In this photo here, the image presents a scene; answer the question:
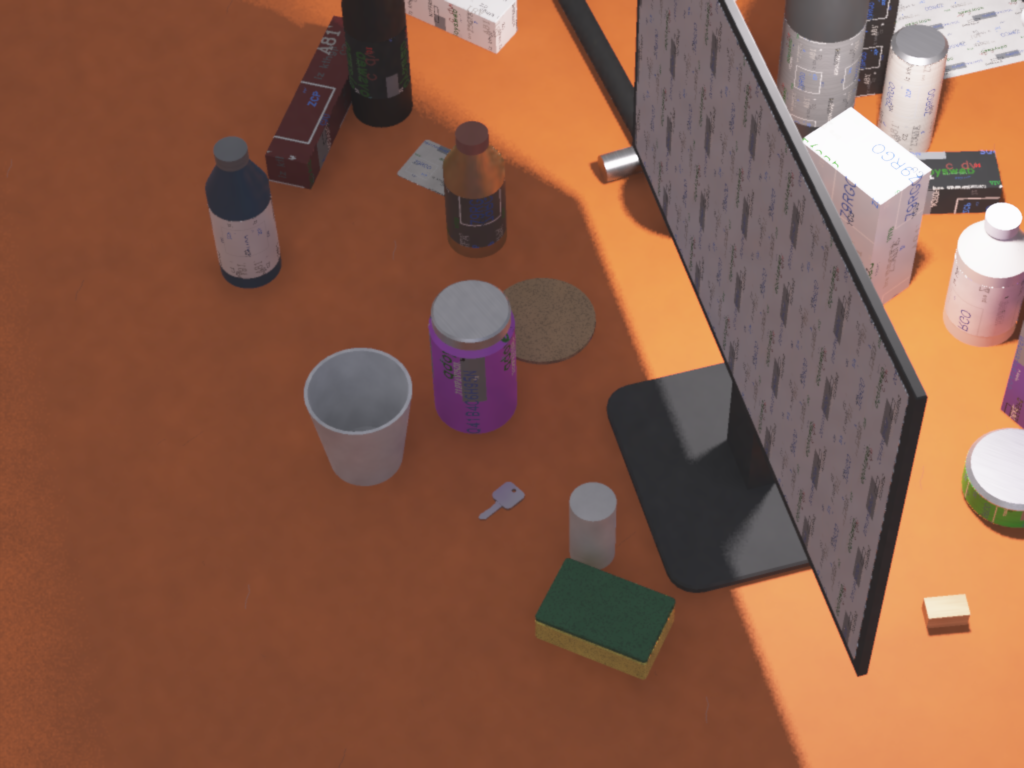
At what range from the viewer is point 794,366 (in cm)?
161.3

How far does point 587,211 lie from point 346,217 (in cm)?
22.9

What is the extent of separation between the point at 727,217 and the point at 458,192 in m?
0.361

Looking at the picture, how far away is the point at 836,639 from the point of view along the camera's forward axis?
5.919 feet

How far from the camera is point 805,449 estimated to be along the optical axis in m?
1.636

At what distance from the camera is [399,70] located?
2111 millimetres

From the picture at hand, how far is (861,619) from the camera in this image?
159.3 cm

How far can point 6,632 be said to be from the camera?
5.986 ft

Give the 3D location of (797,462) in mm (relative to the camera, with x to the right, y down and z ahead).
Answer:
(216, 59, 1666)

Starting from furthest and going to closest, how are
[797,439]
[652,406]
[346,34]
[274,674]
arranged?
[346,34], [652,406], [274,674], [797,439]

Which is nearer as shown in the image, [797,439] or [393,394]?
[797,439]

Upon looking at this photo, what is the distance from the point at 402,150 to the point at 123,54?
0.318 meters

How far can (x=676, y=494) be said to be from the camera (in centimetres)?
188.1

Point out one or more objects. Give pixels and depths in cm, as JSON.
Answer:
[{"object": "cup", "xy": [359, 406], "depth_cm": 192.0}, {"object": "bottle", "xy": [987, 279], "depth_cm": 190.9}]

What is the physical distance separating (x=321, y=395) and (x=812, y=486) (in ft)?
1.513

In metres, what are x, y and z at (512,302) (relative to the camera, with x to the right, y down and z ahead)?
(0.000, -0.075, 2.020)

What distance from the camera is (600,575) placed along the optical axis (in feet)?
5.926

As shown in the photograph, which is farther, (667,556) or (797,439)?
(667,556)
